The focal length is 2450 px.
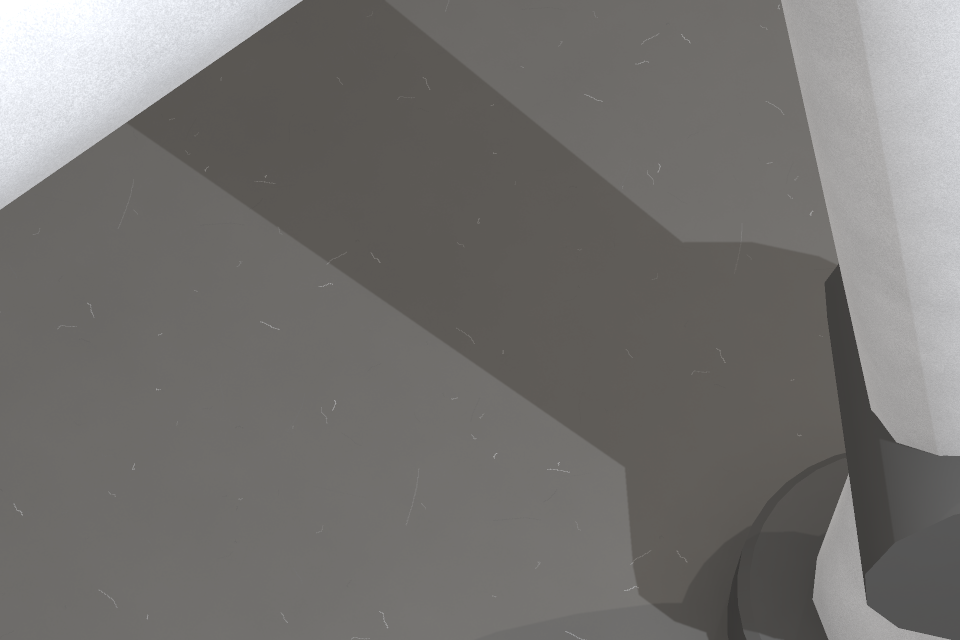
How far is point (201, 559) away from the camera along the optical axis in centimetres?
93.4

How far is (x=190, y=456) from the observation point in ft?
3.140

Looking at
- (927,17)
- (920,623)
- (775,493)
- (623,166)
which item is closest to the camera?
(927,17)

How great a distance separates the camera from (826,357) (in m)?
0.997

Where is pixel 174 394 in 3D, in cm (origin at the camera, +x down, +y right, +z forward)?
(3.0, -12.1, 97.2)

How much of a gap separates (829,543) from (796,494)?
49 mm

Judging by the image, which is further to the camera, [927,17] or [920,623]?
[920,623]

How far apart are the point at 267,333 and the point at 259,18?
55.9 centimetres

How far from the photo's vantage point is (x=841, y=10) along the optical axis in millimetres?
566

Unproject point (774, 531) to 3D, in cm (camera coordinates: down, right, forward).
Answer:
(7.9, 11.0, 91.4)

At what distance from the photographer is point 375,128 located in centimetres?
104.7

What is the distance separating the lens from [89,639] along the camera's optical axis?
35.96 inches

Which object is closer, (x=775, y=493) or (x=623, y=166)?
(x=775, y=493)

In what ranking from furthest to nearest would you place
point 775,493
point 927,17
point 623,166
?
point 623,166
point 775,493
point 927,17

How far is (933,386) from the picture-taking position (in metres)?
0.705

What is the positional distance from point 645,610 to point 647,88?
0.251 m

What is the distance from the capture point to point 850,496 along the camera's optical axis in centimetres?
83.7

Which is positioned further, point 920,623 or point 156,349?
point 156,349

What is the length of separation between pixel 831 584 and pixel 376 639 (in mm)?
172

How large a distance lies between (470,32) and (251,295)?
167 millimetres

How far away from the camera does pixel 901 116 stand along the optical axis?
1.943ft

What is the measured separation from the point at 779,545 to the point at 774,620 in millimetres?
31

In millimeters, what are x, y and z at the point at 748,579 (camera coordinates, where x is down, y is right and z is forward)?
(96, 99, 903)
